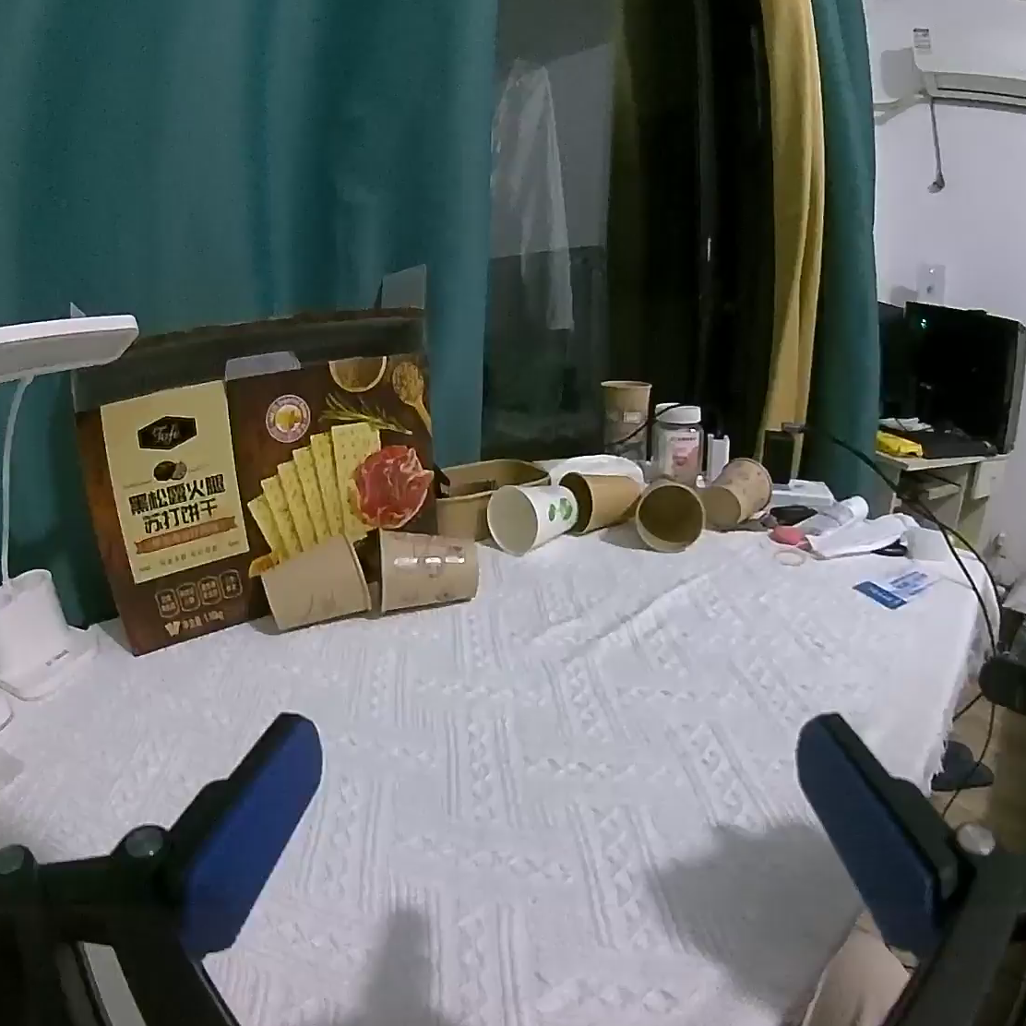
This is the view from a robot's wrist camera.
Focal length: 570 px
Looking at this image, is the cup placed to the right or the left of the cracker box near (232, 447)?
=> right
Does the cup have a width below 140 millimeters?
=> yep
